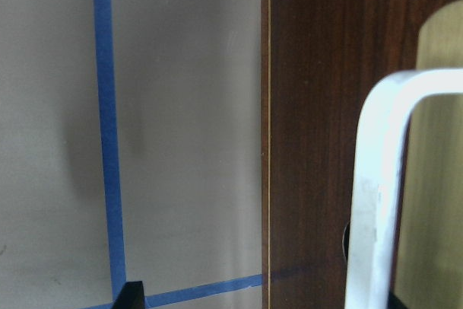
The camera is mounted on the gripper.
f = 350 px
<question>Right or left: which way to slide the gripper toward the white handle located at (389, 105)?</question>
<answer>right</answer>
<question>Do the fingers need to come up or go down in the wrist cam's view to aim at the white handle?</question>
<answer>up</answer>
